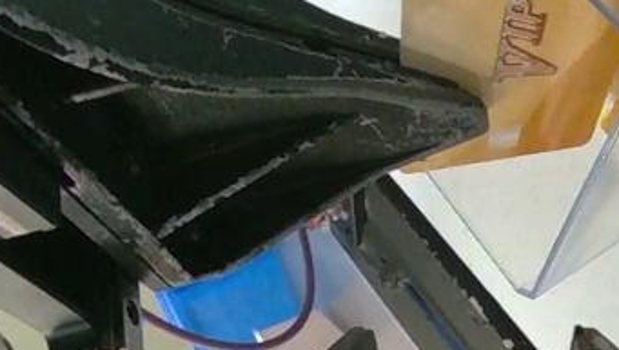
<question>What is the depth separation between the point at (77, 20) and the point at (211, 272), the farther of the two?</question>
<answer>About 58 mm further away.</answer>
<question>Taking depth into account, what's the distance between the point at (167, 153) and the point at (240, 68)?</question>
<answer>It comes to 31 mm.</answer>
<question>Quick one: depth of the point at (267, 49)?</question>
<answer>I'd say 156 mm.</answer>
